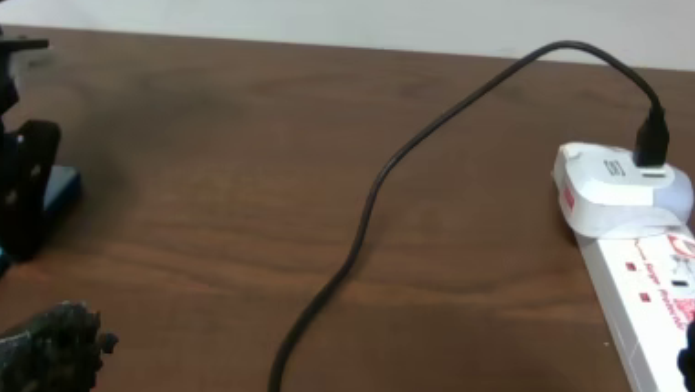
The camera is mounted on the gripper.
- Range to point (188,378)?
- 12 inches
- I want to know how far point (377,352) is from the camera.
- 12 inches
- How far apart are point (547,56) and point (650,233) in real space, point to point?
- 13 inches
